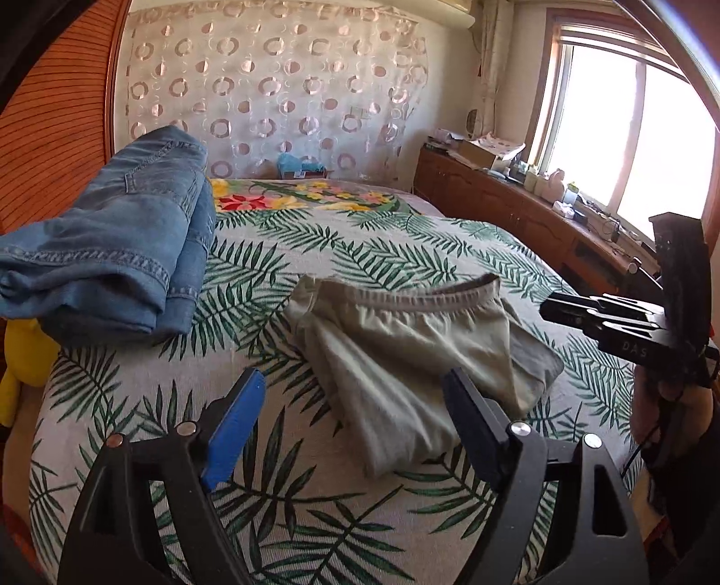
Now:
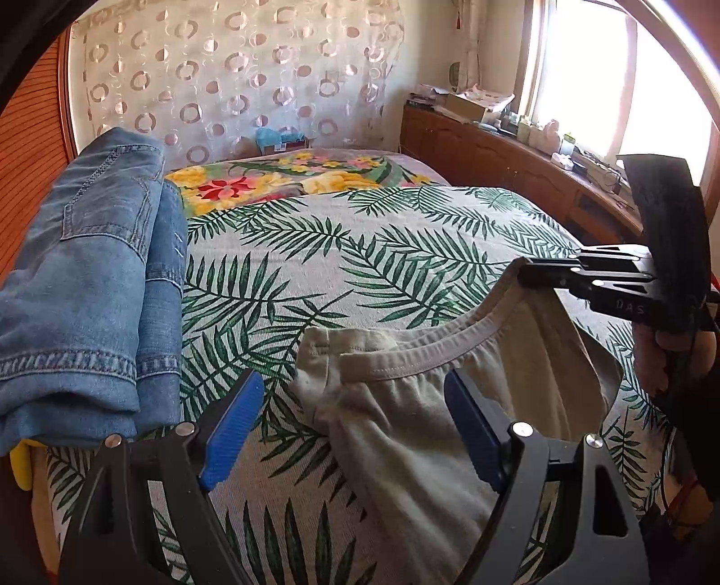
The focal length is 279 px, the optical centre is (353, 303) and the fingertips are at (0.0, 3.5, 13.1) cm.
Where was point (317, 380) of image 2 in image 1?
[303, 306]
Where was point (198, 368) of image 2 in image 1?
[210, 306]
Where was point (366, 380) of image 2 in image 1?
[334, 299]
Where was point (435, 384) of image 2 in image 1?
[382, 320]
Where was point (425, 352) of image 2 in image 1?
[383, 296]
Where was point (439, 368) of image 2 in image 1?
[389, 311]
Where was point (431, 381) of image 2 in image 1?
[379, 317]
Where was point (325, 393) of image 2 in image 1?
[307, 313]
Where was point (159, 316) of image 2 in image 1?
[189, 263]
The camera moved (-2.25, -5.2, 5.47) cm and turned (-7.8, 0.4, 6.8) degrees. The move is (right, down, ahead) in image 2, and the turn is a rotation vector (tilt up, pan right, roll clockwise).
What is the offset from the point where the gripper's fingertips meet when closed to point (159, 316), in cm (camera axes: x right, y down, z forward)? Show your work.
In image 1: (189, 263)
Lens distortion: too large to triangulate
Depth by eye ≈ 13.9 cm
Right of the camera ≈ -11.8 cm
Down from the camera ≈ 0.8 cm
From the fingertips = (right, down, depth) - fingertips = (-11.8, 0.8, 13.9) - (0.0, 3.5, 13.1) = (-11.8, -2.7, 0.8) cm
Between the fingers? no
